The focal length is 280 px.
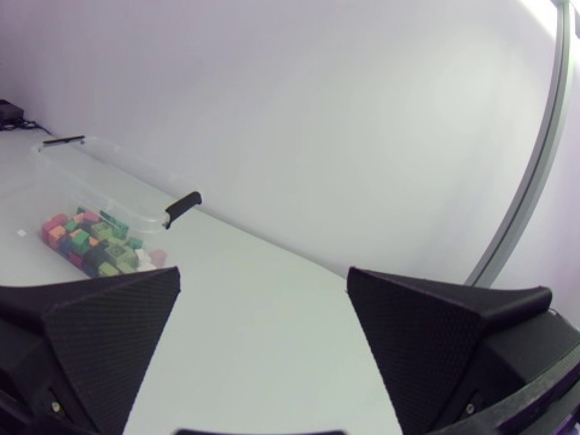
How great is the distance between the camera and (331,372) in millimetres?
437

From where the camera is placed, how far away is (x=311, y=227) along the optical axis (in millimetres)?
804

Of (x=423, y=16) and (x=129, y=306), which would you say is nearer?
(x=129, y=306)

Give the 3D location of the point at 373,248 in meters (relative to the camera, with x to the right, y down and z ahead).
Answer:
(0.259, 0.096, 0.818)

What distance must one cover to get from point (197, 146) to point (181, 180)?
0.327 m

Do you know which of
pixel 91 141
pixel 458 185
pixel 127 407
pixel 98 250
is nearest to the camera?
pixel 127 407

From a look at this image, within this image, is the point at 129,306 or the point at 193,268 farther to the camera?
the point at 193,268

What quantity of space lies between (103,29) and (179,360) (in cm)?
100.1

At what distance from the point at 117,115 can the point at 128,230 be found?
25.01 inches

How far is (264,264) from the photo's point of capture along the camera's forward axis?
2.242ft

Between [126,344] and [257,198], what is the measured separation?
0.730 meters

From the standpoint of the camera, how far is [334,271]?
2.781 ft

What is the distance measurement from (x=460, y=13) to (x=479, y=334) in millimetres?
969

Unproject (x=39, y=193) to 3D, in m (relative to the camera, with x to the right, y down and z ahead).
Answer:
(-0.413, -0.033, 0.313)

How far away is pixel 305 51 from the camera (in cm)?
64.1

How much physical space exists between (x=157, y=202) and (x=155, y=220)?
180 mm

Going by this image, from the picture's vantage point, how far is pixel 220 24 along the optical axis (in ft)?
2.023

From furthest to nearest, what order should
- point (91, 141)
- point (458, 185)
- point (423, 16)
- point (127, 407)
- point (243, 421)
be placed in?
1. point (458, 185)
2. point (423, 16)
3. point (91, 141)
4. point (243, 421)
5. point (127, 407)

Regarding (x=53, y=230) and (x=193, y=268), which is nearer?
(x=53, y=230)

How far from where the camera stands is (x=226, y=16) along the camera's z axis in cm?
60.7

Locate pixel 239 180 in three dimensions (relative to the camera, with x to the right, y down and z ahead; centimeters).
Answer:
(-14.2, -10.5, 76.8)

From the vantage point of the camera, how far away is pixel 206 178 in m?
0.769

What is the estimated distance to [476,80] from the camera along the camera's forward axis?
2.053ft
